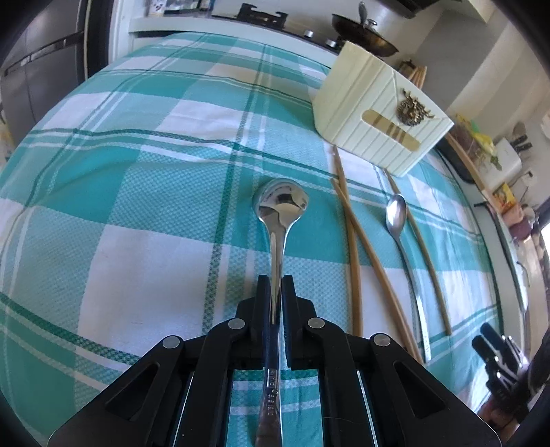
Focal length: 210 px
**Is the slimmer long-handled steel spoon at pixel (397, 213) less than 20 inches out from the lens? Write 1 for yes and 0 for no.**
1

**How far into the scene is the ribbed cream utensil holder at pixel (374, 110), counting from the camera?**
~8 inches

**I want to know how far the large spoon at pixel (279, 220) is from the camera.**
~5 inches

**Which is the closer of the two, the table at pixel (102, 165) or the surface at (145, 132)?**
the table at pixel (102, 165)

